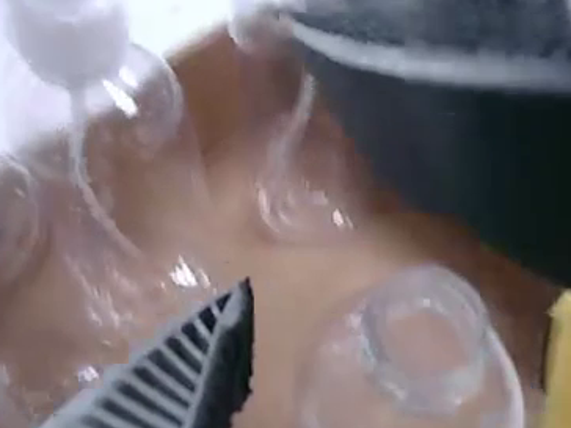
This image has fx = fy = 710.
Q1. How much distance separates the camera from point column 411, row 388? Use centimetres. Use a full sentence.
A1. Seen from the camera, point column 411, row 388 lies at a depth of 22.2 centimetres.

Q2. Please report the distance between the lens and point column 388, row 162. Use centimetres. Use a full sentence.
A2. The camera is separated from point column 388, row 162 by 8.7 centimetres.

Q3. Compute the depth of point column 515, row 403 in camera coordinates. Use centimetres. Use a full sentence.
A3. In camera coordinates, point column 515, row 403 has a depth of 22.0 centimetres.

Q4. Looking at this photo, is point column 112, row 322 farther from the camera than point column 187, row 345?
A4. yes

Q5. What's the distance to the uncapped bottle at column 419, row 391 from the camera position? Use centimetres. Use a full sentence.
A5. The distance from the camera to the uncapped bottle at column 419, row 391 is 22.2 centimetres.

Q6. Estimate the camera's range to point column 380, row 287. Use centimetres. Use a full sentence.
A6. Seen from the camera, point column 380, row 287 lies at a depth of 24.1 centimetres.

